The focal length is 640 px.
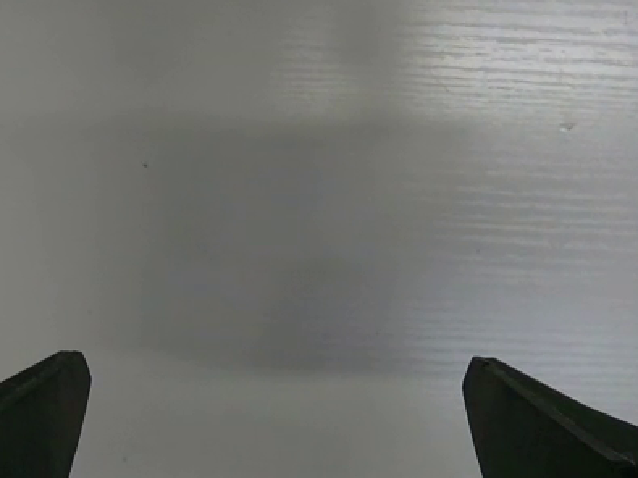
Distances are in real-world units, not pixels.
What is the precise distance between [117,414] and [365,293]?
0.123 metres

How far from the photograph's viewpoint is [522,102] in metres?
0.225

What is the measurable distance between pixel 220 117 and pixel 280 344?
9.3 cm

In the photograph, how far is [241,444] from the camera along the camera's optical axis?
0.888 feet

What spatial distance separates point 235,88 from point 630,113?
0.136 metres

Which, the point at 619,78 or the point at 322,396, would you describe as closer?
the point at 619,78

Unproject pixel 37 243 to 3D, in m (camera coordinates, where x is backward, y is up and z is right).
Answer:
(-0.253, -0.002, -0.115)

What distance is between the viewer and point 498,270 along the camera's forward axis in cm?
24.1

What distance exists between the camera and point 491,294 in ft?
0.801

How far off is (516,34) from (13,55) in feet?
0.588

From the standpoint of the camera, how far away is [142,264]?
0.252m

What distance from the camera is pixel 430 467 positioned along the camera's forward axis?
10.48 inches

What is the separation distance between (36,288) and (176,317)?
6.1 centimetres

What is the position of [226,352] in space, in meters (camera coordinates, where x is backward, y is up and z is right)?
(-0.259, -0.047, -0.038)

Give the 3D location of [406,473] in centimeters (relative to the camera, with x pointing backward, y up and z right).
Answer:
(-26.8, -10.1, 3.7)

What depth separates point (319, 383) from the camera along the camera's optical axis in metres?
0.260

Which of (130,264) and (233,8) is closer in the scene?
(233,8)

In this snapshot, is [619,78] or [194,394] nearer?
[619,78]

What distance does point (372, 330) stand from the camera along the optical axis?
0.252 m

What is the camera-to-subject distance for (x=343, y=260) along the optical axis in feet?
0.803
